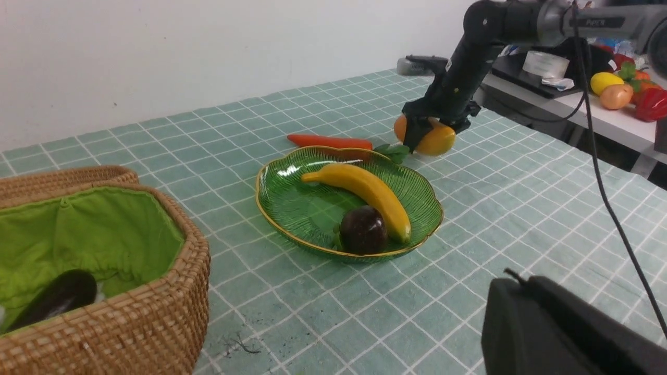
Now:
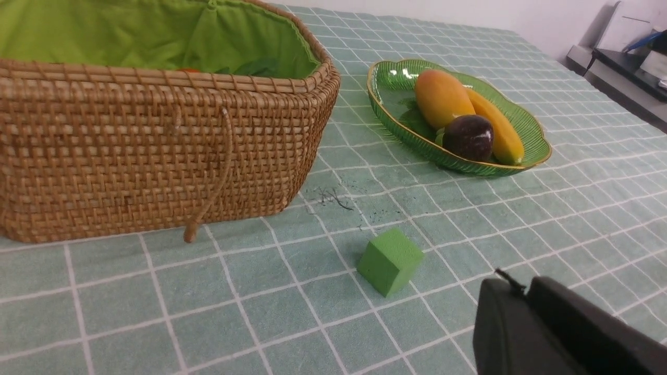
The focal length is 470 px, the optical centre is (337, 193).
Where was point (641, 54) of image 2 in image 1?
[522, 52]
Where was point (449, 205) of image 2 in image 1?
[357, 305]
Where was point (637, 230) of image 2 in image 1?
[539, 264]
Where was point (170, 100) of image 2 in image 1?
[23, 361]
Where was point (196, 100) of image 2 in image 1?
[51, 349]
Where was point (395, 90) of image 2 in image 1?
[290, 184]
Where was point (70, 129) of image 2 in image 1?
out of view
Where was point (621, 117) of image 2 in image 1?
[512, 133]
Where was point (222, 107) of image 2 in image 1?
[82, 343]
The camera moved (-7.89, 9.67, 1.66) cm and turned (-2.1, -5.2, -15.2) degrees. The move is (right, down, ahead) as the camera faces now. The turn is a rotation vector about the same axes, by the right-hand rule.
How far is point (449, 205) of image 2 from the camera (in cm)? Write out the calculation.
In image 1: (357, 305)
Lens distortion: small
Without the rotation = (357, 305) rotated by (2.1, 5.2, 15.2) degrees = (371, 295)
Parallax in y = 295 - 205 = 90 px
Pixels from centre = 295 - 193 = 102 px
Depth = (focal length × move down - pixels from centre × move ahead) / parallax = (470 × 9.67 - 102 × 1.66) / 90 = (4544.9 - 169.32) / 90 = 4375.58 / 90 = 48.6 cm
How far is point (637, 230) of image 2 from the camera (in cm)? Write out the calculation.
In image 1: (539, 264)
Lens distortion: small
Without the rotation = (539, 264) rotated by (2.1, 5.2, 15.2) degrees = (565, 307)
Parallax in y = 307 - 230 = 77 px
Pixels from centre = 307 - 193 = 114 px
Depth = (focal length × move down - pixels from centre × move ahead) / parallax = (470 × 9.67 - 114 × 1.66) / 77 = (4544.9 - 189.24) / 77 = 4355.66 / 77 = 56.6 cm
